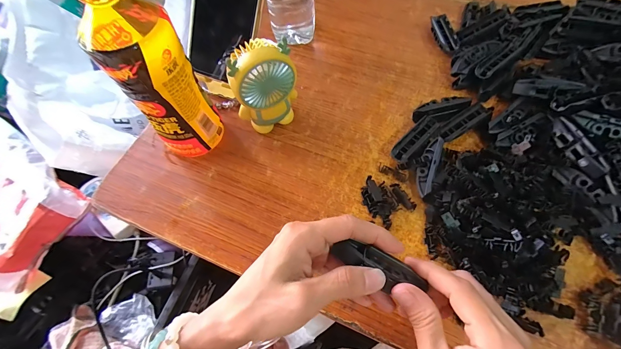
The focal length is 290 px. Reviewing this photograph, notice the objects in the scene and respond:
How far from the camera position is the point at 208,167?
0.349 metres

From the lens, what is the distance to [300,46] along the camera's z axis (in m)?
0.443

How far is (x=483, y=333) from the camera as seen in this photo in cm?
15.8

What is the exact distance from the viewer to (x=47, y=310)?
61.4cm

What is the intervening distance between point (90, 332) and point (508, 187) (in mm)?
708

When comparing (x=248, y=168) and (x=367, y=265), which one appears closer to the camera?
(x=367, y=265)

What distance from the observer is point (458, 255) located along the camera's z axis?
0.268m

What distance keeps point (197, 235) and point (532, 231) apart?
1.066ft

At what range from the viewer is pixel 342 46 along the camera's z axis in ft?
1.431

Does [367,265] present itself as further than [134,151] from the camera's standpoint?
No

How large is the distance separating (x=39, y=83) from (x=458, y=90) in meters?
0.732

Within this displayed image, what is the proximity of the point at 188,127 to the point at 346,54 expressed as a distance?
0.246m

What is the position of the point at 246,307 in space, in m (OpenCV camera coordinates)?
(-0.038, 0.080, 0.176)

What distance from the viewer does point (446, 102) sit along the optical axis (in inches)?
13.78

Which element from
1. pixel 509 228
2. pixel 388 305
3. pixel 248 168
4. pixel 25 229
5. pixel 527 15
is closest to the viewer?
pixel 388 305

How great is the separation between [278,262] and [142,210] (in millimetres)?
224

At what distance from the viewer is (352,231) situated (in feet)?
0.638

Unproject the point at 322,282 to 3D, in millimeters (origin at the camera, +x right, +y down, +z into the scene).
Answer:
(7, 66, 176)

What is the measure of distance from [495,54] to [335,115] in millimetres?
212

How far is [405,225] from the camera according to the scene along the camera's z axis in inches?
11.85

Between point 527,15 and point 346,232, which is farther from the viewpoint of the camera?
point 527,15

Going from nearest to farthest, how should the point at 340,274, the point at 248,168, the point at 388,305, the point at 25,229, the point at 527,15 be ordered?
the point at 340,274 → the point at 388,305 → the point at 248,168 → the point at 527,15 → the point at 25,229

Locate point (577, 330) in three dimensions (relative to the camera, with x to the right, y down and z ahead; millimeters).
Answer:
(232, 136, 245)
